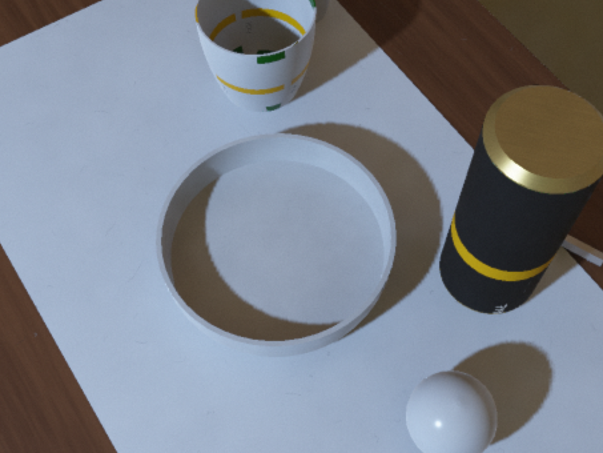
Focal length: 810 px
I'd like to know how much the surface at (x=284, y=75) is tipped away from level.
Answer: 84°
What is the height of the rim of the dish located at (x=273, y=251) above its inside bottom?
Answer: 0.8 inches
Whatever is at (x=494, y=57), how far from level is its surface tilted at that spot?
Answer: 0°
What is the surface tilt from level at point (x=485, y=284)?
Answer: 90°
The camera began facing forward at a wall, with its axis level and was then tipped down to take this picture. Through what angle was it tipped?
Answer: 62°
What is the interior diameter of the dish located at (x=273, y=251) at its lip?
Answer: 4.7 inches
